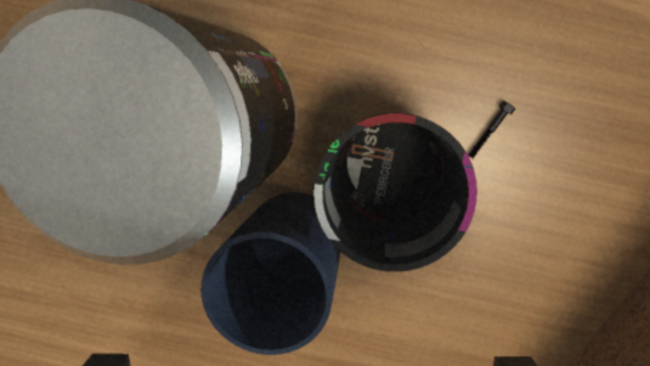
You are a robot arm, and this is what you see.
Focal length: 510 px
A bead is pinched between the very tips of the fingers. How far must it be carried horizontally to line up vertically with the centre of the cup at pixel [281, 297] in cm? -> about 2.4 centimeters
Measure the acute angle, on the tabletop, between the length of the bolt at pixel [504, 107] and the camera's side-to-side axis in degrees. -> about 57 deg
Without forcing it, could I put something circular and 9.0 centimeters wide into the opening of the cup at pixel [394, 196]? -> no
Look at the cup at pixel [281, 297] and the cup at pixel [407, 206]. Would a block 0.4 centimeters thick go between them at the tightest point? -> yes
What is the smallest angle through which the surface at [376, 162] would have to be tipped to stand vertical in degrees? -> about 90 deg
